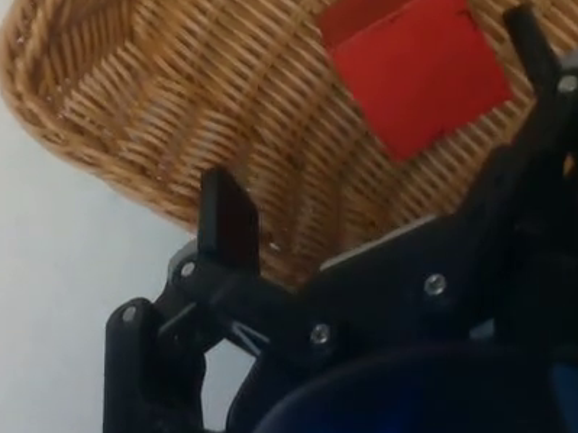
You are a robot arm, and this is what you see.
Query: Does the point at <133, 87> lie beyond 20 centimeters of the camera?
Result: yes
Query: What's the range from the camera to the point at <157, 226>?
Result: about 41.3 centimeters
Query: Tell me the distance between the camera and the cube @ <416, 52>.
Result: about 30.6 centimeters
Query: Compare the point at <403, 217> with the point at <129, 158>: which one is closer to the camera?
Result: the point at <129, 158>
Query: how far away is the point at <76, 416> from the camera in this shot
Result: about 46.8 centimeters
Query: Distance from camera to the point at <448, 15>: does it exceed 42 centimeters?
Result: no
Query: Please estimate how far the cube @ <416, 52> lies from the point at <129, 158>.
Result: about 11.7 centimeters
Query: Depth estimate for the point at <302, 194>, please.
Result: about 37.6 centimeters
